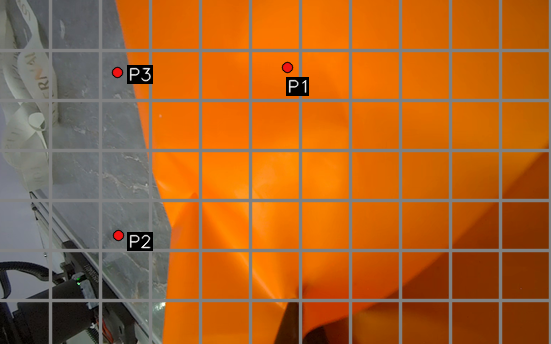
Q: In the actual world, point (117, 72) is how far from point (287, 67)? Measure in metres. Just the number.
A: 0.157
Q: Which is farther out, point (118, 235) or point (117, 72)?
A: point (118, 235)
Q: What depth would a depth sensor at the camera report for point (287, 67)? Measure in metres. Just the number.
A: 0.073
